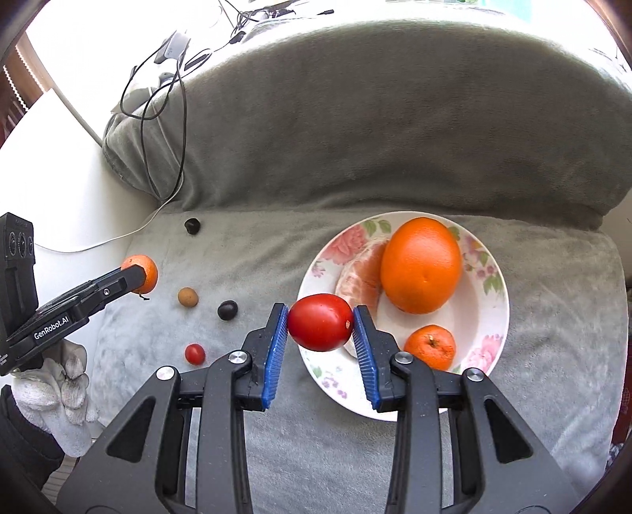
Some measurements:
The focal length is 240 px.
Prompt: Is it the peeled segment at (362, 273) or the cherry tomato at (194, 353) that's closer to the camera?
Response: the peeled segment

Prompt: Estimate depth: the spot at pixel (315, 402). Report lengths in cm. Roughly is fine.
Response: approx. 19 centimetres

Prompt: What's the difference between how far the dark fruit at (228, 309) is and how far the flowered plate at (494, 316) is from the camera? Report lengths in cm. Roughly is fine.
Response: approx. 9 centimetres

